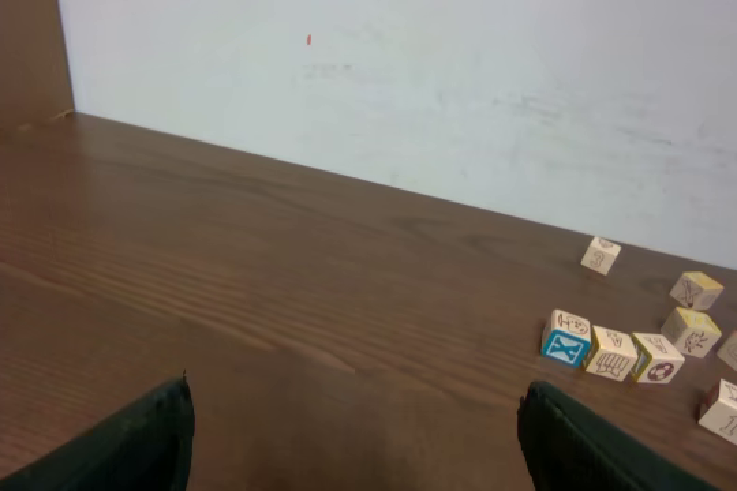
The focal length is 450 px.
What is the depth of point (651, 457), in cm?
6.2
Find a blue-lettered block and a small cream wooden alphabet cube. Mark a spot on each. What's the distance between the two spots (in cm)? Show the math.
Blue-lettered block: pixel (565, 333), depth ≈ 35.7 cm
Small cream wooden alphabet cube: pixel (696, 291), depth ≈ 46.6 cm
Gap across the image ≈ 19.3 cm
Depth gap = 46.6 - 35.7 = 10.9 cm
Distance = √(gap across the image² + depth gap²) = √(19.3² + 10.9²) = 22.2 cm
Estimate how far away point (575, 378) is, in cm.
35.8
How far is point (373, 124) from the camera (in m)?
0.583
